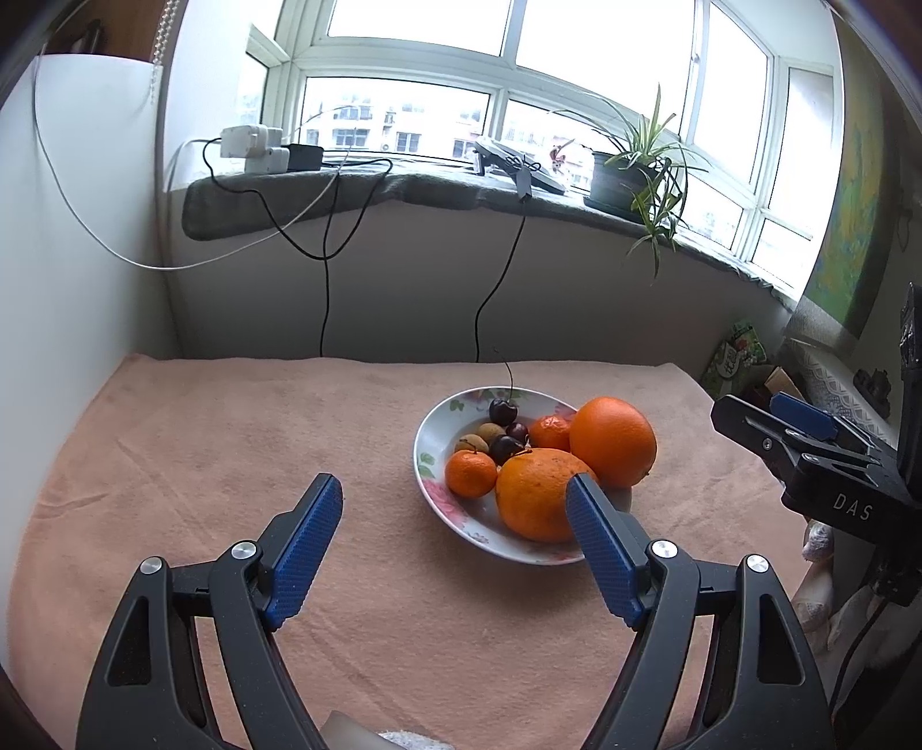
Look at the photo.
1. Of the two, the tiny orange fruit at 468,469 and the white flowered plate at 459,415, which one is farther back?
The white flowered plate sits farther back.
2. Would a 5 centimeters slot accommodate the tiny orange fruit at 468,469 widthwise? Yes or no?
Yes.
